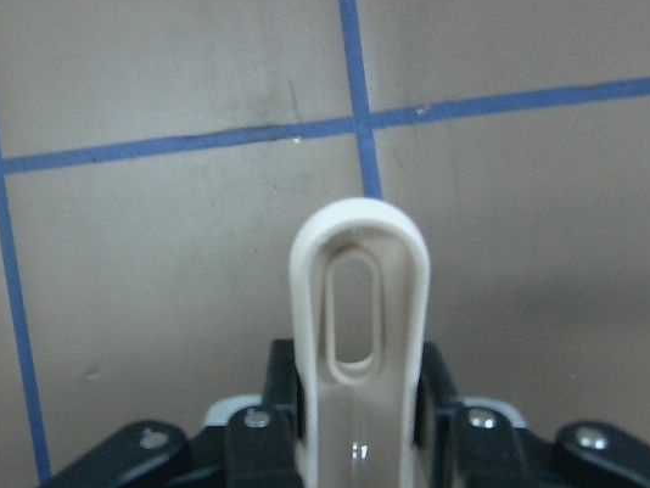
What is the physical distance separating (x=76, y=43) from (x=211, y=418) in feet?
1.019

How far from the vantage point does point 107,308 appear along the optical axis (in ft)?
1.160

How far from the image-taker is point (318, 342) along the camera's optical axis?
0.148 m

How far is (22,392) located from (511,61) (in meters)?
0.366

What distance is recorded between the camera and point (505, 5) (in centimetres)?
31.8

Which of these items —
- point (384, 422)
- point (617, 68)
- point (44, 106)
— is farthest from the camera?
point (44, 106)

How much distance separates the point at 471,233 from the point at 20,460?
0.326 metres

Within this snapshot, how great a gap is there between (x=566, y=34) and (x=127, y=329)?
1.026 ft

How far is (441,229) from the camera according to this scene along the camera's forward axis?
33.0 cm

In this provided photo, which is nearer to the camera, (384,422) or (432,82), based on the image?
(384,422)

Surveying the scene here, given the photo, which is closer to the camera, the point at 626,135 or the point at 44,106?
the point at 626,135

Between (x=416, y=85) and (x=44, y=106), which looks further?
(x=44, y=106)

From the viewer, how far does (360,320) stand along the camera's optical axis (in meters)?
0.337

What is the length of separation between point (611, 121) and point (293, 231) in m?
0.190

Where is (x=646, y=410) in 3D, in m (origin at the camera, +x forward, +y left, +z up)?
(0.326, -0.184, -0.096)

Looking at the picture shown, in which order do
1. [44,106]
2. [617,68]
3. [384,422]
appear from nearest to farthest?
[384,422]
[617,68]
[44,106]

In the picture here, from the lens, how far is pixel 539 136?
0.321 meters

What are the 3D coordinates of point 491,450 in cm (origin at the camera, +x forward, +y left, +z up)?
(9.7, -2.8, -3.5)

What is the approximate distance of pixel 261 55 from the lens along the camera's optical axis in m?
0.333

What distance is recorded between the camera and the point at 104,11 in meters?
0.343

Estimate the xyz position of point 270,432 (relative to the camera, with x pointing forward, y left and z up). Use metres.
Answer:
(0.102, 0.010, -0.034)

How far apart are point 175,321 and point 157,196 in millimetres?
79

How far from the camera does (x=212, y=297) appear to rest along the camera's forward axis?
34.6 centimetres
